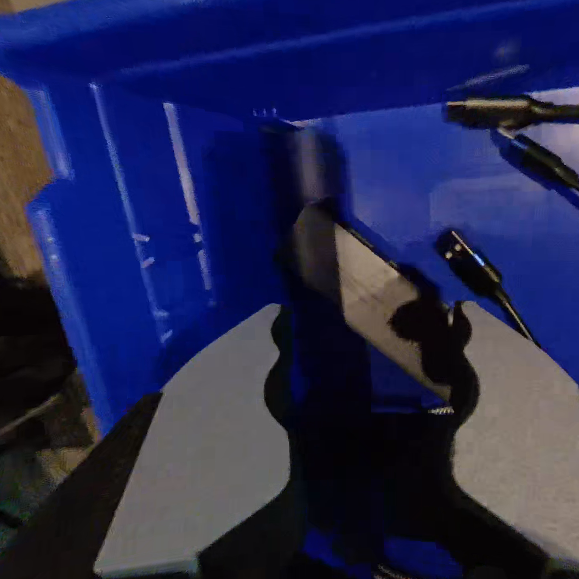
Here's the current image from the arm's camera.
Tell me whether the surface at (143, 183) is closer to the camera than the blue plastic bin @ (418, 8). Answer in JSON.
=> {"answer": false}
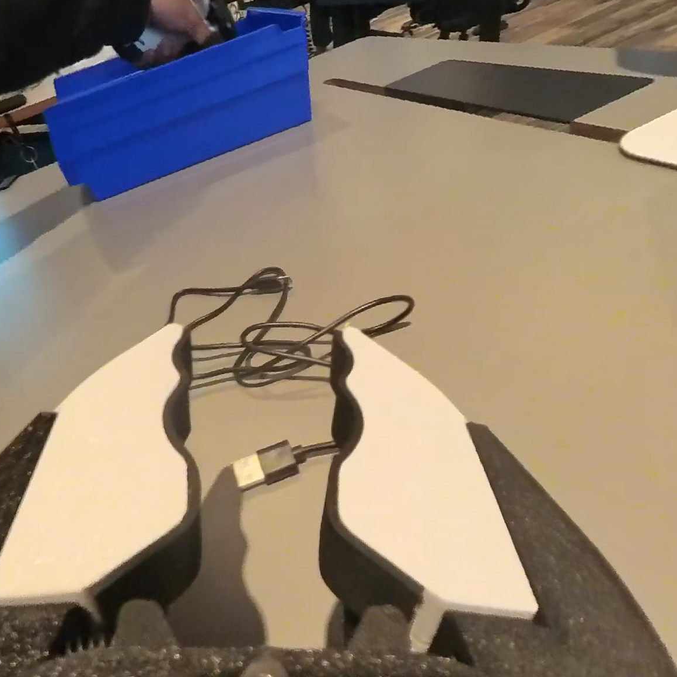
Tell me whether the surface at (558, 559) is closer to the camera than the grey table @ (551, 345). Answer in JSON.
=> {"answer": true}
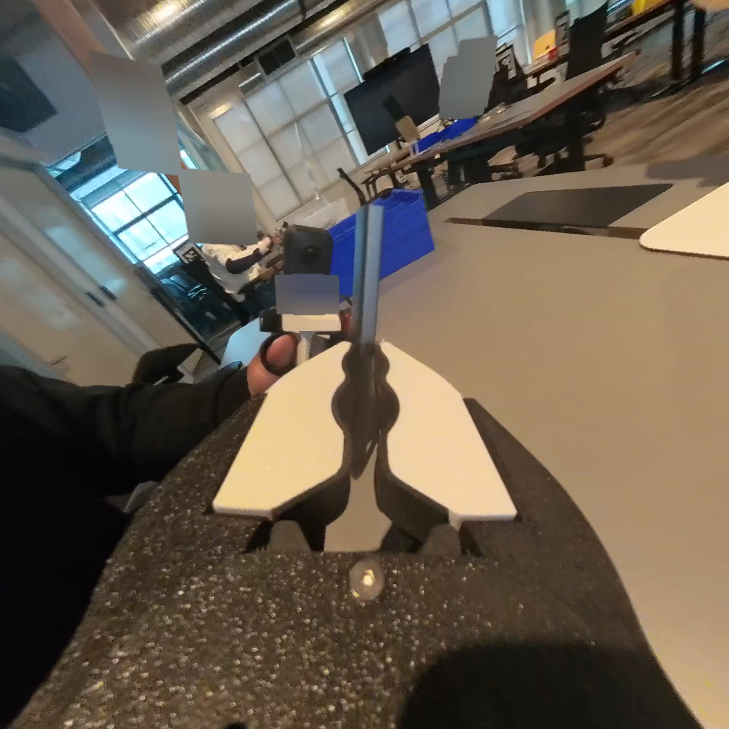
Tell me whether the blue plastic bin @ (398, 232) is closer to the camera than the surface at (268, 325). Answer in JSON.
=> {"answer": false}
